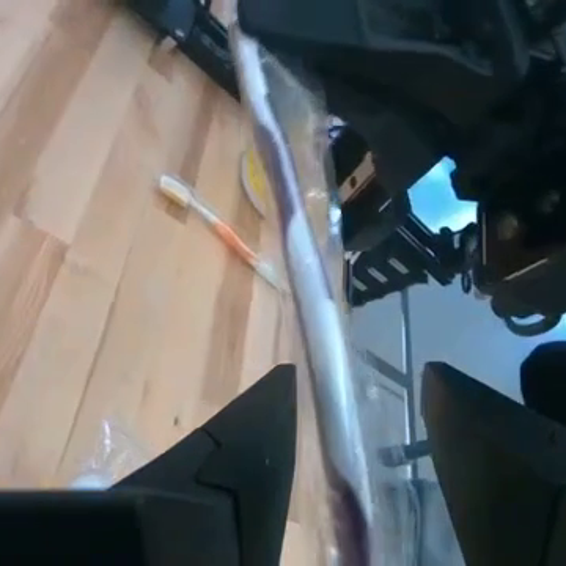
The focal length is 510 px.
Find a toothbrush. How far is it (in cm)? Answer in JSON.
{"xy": [178, 191], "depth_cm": 46.7}
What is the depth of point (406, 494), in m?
0.897
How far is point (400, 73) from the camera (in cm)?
15.3
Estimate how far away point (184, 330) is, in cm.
43.0
